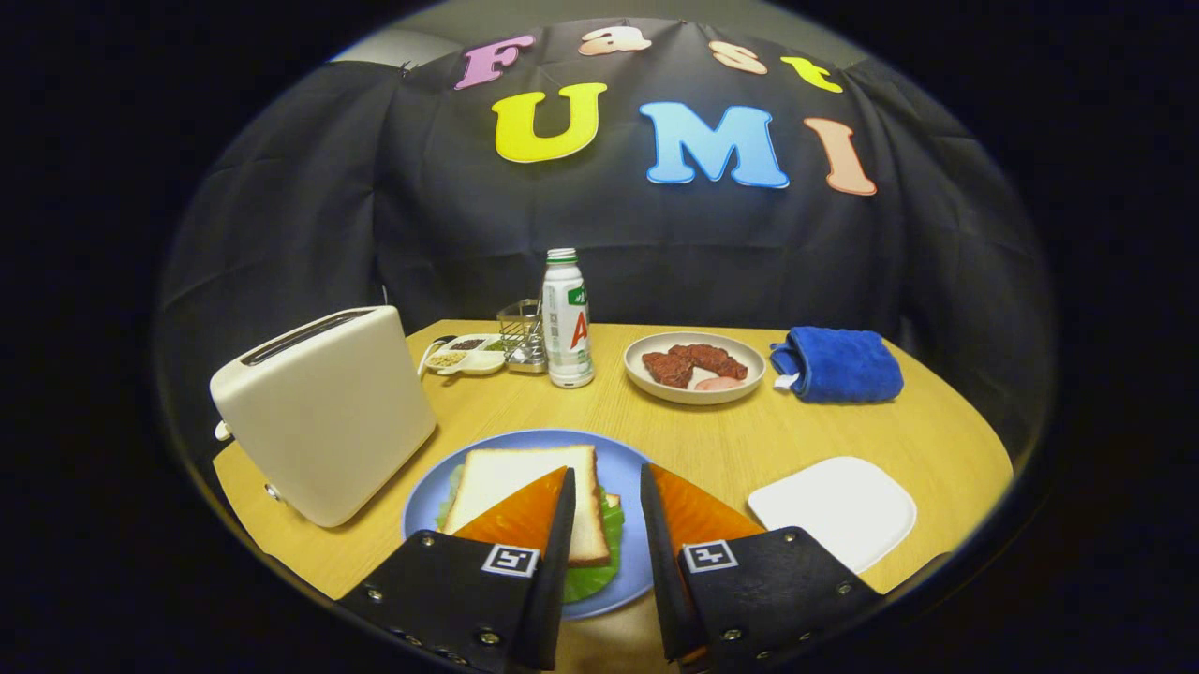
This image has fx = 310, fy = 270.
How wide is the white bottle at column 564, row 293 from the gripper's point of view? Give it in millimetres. About 59 millimetres across.
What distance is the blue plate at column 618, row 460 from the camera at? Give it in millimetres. Maybe 267 millimetres.
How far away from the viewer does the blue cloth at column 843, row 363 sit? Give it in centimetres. Roughly 34.3 centimetres.
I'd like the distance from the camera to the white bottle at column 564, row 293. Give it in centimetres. 37.2 centimetres.
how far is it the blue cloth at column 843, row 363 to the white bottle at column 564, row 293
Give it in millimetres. Estimated: 403 millimetres.
